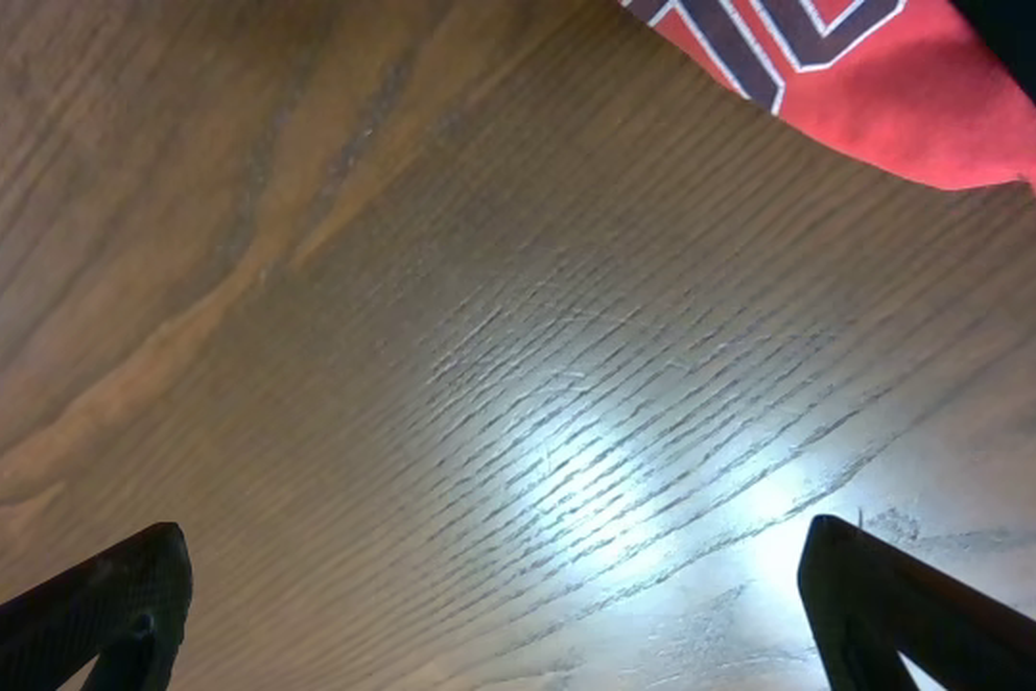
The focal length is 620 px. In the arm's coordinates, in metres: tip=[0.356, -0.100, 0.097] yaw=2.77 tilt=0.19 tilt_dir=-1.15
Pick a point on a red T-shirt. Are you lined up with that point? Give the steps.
Red T-shirt: at (875, 73)
Spot straight below the gripper: (537, 352)
Offset right in the image ≈ 0.083 m
Offset up in the image ≈ 0.081 m
Image right, in the arm's axes = (cos(yaw), sin(yaw)) = (cos(2.77), sin(2.77)) = (-0.932, 0.363)
Image up, in the arm's axes = (-sin(yaw), cos(yaw)) = (-0.363, -0.932)
Move = offset right * image right + offset up * image up = 0.083 * (-0.932, 0.363) + 0.081 * (-0.363, -0.932) = (-0.107, -0.045) m
Target = tip + move = (0.356, -0.100) + (-0.107, -0.045) = (0.249, -0.145) m
Length of the move = sqrt((-0.107)^2 + (-0.045)^2) = 0.116 m
Lined up (within 0.02 m)? 0.116 >= 0.02, so no
